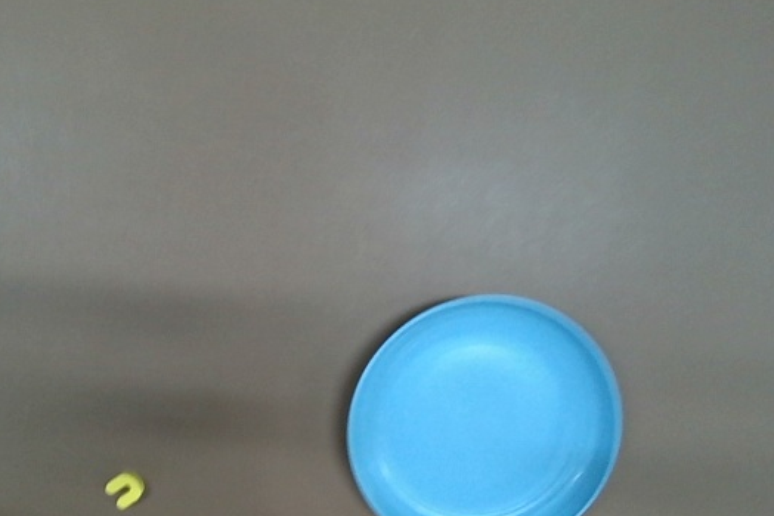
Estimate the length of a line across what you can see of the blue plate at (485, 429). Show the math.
True span ≈ 19.8 cm
Edges: (349, 425), (621, 425)
Span in the image = 621 - 349 = 272 px
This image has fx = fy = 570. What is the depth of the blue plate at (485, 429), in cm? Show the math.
Distance from the camera = focal length · true span / span in the image = 570 · 19.8 / 272 = 41.5 cm
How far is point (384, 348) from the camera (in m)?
0.406
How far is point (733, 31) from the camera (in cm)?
39.5
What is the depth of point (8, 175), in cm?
41.2
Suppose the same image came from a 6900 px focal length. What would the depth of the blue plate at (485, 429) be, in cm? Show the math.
Distance from the camera = focal length · true span / span in the image = 6900 · 19.8 / 272 = 502.3 cm
